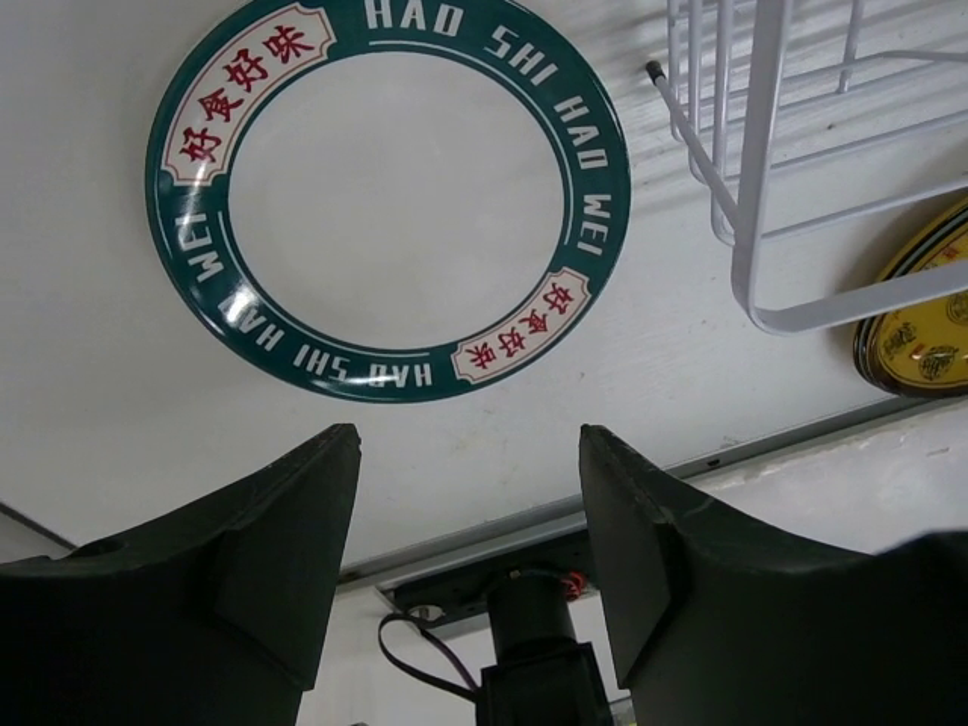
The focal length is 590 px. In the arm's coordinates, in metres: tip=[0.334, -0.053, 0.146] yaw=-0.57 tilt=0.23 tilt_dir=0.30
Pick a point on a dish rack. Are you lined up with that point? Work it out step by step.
Dish rack: pixel (761, 86)
Going straight down, the gripper lands at: (428, 217)
Offset right in the picture ~ 0.063 m
Offset up in the picture ~ 0.076 m
Picture right, in the arm's axes = (cos(yaw), sin(yaw)) = (cos(-0.57), sin(-0.57)) = (0.842, -0.540)
Picture up, in the arm's axes = (-sin(yaw), cos(yaw)) = (0.540, 0.842)
Move = offset right * picture right + offset up * picture up = 0.063 * (0.842, -0.540) + 0.076 * (0.540, 0.842) = (0.094, 0.030) m
New position = tip + move = (0.334, -0.053) + (0.094, 0.030) = (0.428, -0.023) m
Distance to move = sqrt(0.094**2 + 0.030**2) = 0.099 m
Lined up (within 0.02 m)? 0.099 >= 0.02, so no
